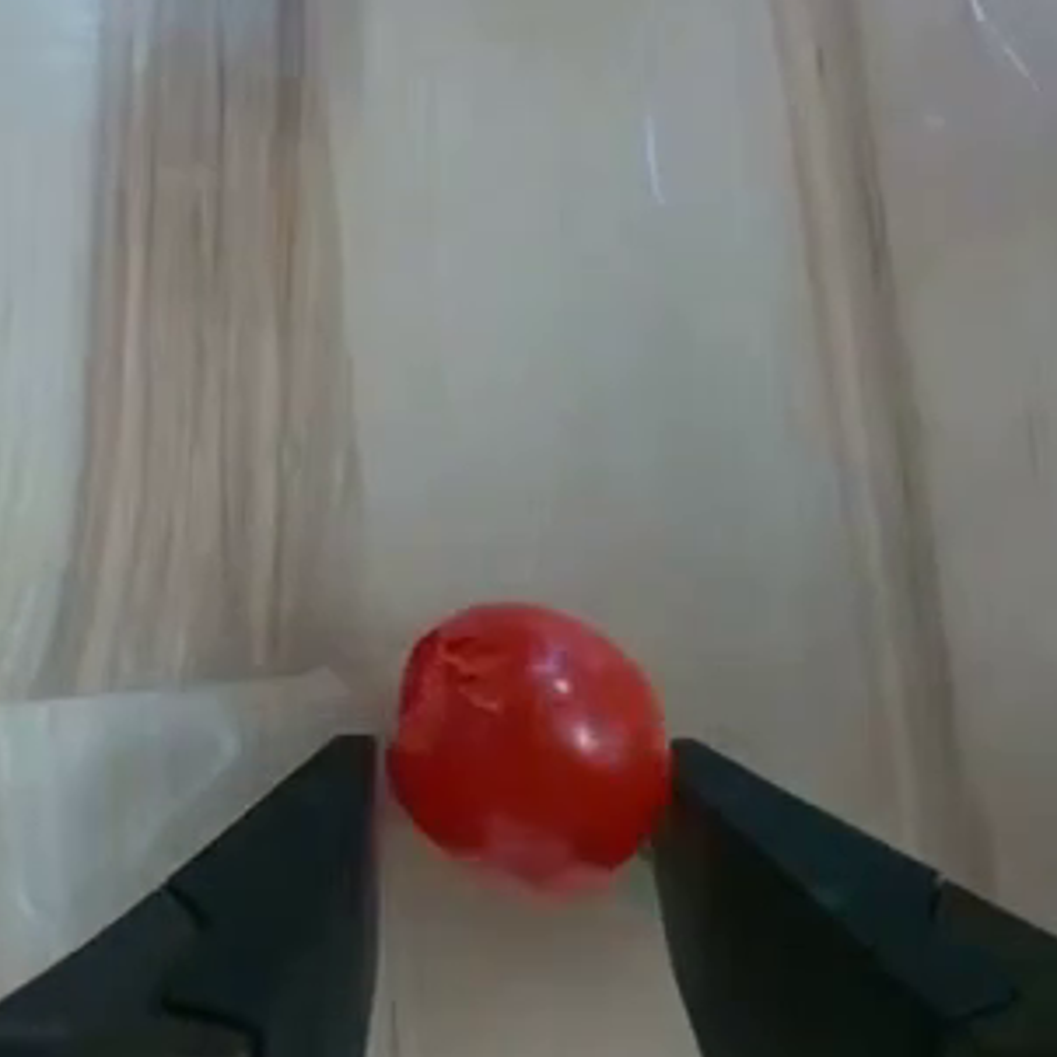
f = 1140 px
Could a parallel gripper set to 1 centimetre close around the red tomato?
no
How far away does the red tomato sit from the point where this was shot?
It's roughly 9.2 centimetres from the lens.
